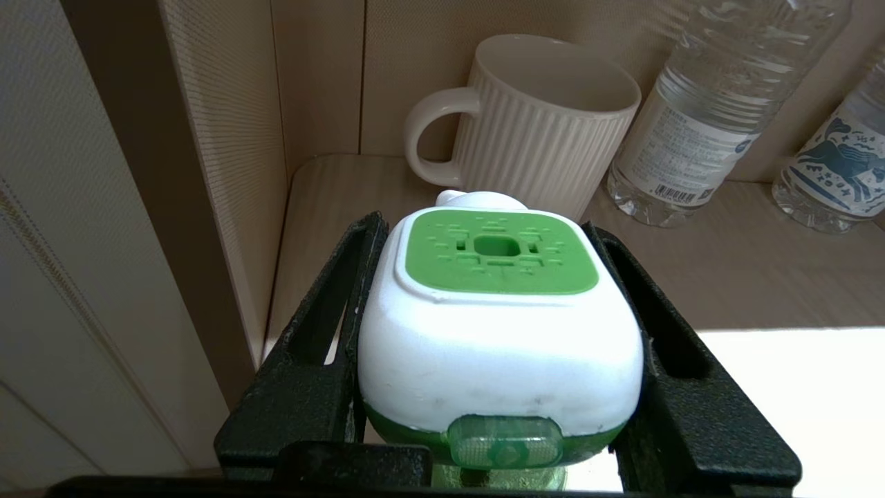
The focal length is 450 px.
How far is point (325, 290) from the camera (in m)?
0.092
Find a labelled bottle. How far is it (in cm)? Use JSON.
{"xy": [751, 45], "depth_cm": 24.2}
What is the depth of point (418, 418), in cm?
7.1
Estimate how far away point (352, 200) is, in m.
0.301
